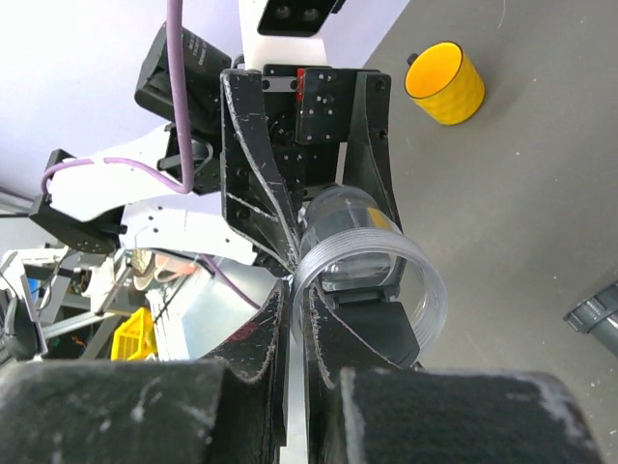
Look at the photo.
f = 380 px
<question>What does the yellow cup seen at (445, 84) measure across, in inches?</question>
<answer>3.4 in</answer>
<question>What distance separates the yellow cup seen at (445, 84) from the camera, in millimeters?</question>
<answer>500 mm</answer>
